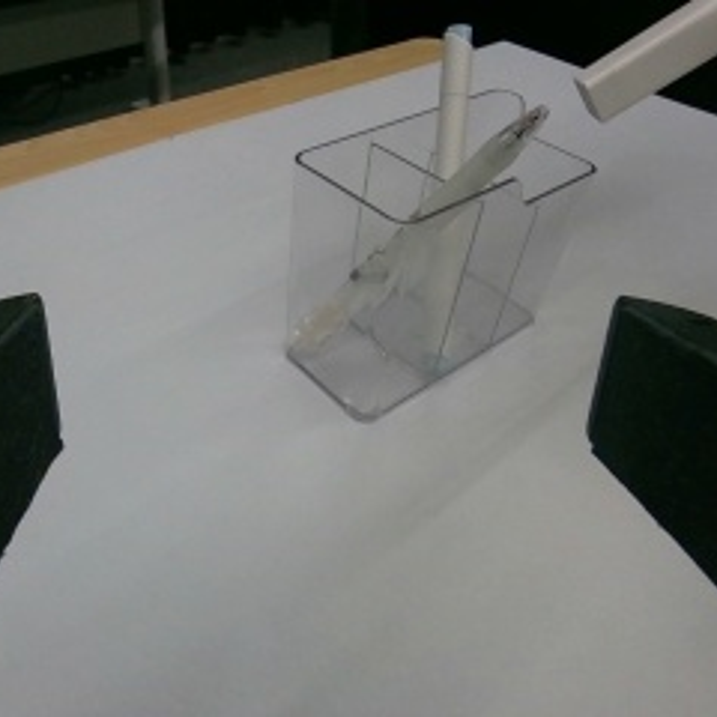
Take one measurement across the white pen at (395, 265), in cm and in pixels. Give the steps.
True span ≈ 13.4 cm
Endpoints: (303, 355), (540, 127)
Span in the image = sqrt((540 - 303)^2 + (355 - 127)^2) = 329 px
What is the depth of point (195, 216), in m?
0.41
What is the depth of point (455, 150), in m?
0.29
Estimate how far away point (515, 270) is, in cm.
28.5
